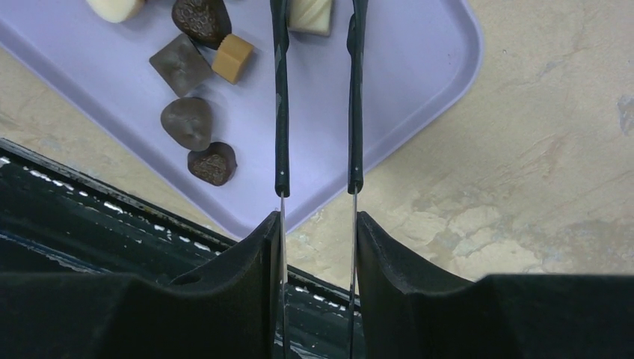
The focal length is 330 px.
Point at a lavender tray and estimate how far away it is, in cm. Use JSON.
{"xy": [87, 54], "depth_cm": 19.8}
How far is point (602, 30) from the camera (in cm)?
21.6
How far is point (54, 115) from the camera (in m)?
0.214
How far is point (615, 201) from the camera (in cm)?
27.4
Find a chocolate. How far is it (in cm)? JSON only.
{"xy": [201, 19], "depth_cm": 18.0}
